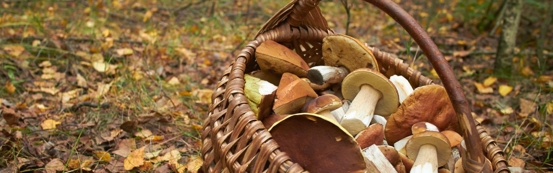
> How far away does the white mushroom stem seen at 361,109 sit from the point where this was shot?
22.2 in.
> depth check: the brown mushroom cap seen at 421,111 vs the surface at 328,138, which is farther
The brown mushroom cap seen at 421,111.
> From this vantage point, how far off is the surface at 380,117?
23.9 in.
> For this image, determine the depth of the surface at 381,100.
23.9 in.
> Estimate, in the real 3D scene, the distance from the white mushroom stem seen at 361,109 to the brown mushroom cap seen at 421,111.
3.3 in.
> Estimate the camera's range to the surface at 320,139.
17.9 in.
